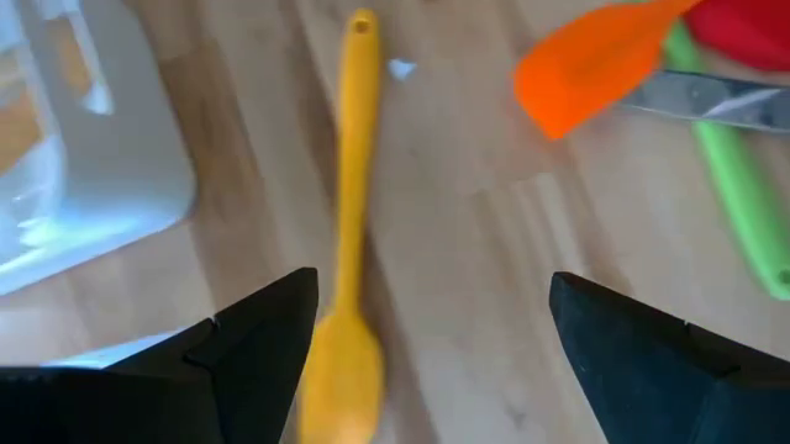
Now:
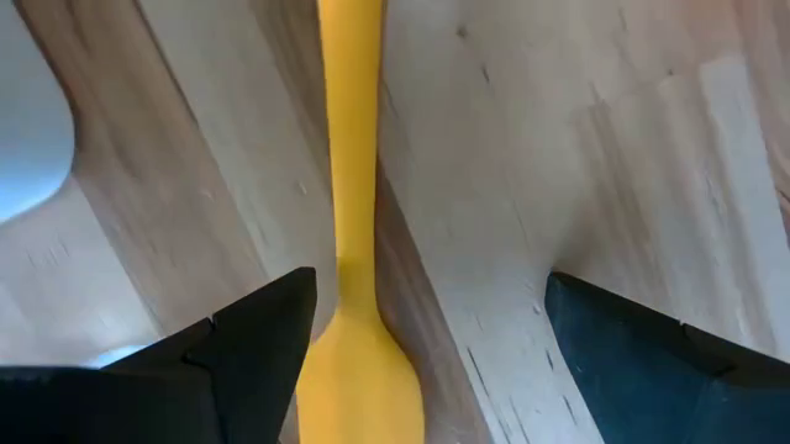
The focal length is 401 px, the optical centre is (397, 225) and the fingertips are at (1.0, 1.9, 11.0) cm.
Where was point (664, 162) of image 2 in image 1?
[518, 224]
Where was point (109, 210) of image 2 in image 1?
[203, 243]
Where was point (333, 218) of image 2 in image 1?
[337, 247]
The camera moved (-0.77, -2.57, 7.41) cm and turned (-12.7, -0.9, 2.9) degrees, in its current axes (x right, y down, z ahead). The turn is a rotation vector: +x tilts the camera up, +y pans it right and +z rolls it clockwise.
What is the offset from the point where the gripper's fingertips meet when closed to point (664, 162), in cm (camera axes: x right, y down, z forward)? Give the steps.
Match in image 1: (518, 224)
Lens distortion: small
Corrected for the turn = (518, 224) rotated by (12.7, 0.9, -2.9) degrees = (526, 127)
Parallax in x = 526 - 664 = -138 px
Pixels from centre = 526 - 397 = 129 px
Depth = (focal length × move right - pixels from centre × move ahead) / parallax = (401 × (-0.77) - 129 × 7.41) / (-138) = (-308.77 - 955.89) / (-138) = -1264.66 / (-138) = 9.2 cm
Right of the camera = (x - centre x) × depth / focal length = (664 - 397) × 9.2 / 401 = 6.1 cm
Down from the camera = (y - centre y) × depth / focal length = (162 - 225) × 9.2 / 401 = -1.4 cm
From the fingertips = (right, down, depth) - fingertips = (6.1, -1.4, 9.2) - (1.0, 1.9, 11.0) = (5.1, -3.3, -1.8) cm
Between the fingers? no
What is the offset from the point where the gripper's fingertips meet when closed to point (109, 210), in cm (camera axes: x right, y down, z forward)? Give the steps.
Match in image 1: (203, 243)
Lens distortion: small
Corrected for the turn = (203, 243) rotated by (12.7, 0.9, -2.9) degrees = (207, 163)
Parallax in x = 207 - 109 = 98 px
Pixels from centre = 207 - 397 = -190 px
Depth = (focal length × move right - pixels from centre × move ahead) / parallax = (401 × (-0.77) - (-190) × 7.41) / 98 = (-308.77 - (-1407.9)) / 98 = 1099.13 / 98 = 11.2 cm
Right of the camera ≈ -8.2 cm
Down from the camera ≈ -0.4 cm
From the fingertips = (right, down, depth) - fingertips = (-8.2, -0.4, 11.2) - (1.0, 1.9, 11.0) = (-9.2, -2.3, 0.2) cm
Between the fingers? no
